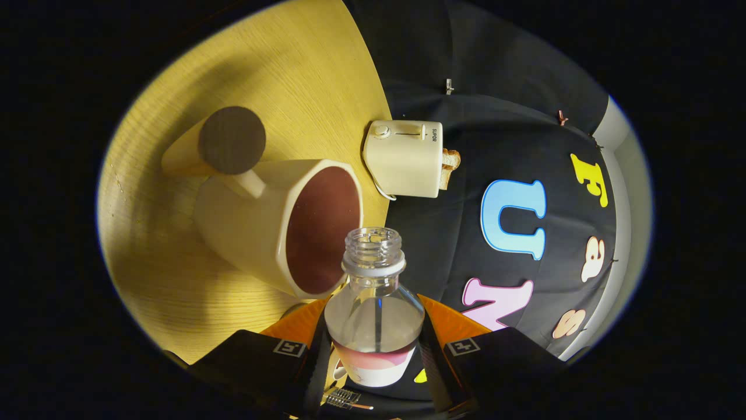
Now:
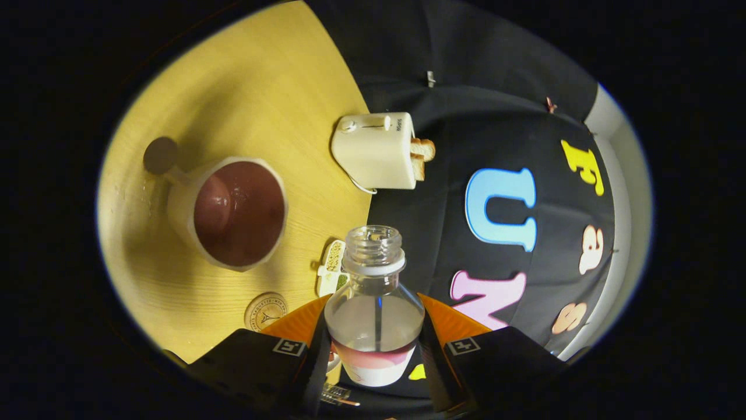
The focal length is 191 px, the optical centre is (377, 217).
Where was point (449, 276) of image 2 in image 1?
[462, 282]
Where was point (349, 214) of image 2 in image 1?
[369, 220]
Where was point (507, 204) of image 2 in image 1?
[520, 214]
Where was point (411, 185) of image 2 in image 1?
[435, 194]
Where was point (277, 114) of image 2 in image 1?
[318, 112]
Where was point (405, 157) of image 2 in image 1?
[437, 167]
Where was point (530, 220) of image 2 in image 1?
[540, 230]
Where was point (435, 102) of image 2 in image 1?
[451, 111]
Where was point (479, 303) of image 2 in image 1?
[489, 308]
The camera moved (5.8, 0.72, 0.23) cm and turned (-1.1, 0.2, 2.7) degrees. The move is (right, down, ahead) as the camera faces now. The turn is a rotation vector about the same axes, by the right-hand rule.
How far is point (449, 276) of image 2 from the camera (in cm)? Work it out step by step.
Same point in image 1: (462, 282)
Lens distortion: too large to triangulate
Depth ≈ 54.4 cm
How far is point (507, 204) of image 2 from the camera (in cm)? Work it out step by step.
Same point in image 1: (520, 214)
Lens distortion: too large to triangulate
Depth ≈ 54.7 cm
